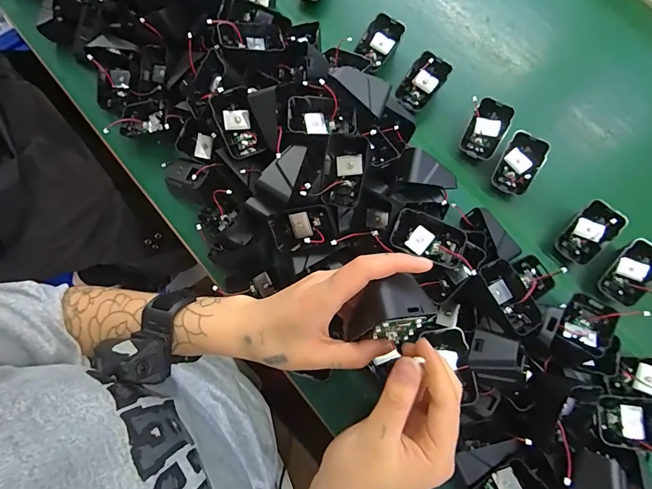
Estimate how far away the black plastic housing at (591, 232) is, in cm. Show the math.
Endpoints: (562, 257), (614, 208)
True size ≈ 8.0 cm
Size in pixels = √((614 - 562)² + (257 - 208)²) = 71 px
Focal length ≈ 370 px
Distance from the camera = focal length × true size / size in pixels = 370 × 8.0 / 71 = 41.7 cm
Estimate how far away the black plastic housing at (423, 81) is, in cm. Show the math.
Endpoints: (439, 57), (406, 108)
True size ≈ 7.5 cm
Size in pixels = √((439 - 406)² + (108 - 57)²) = 61 px
Distance from the camera = focal length × true size / size in pixels = 370 × 7.5 / 61 = 45.5 cm
